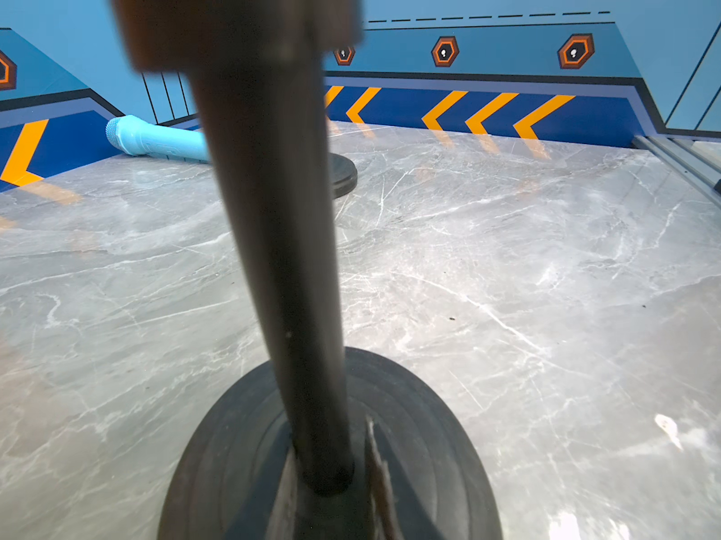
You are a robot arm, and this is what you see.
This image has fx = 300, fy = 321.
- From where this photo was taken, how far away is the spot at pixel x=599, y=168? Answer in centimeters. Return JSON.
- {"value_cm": 40.6}
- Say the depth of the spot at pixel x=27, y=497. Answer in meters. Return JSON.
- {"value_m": 0.104}
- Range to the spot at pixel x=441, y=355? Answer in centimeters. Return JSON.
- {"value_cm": 16.8}
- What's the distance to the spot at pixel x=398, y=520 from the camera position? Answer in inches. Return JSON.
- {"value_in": 2.5}
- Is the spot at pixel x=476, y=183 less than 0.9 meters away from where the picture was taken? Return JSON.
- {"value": true}
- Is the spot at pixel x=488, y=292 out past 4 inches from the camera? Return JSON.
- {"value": true}
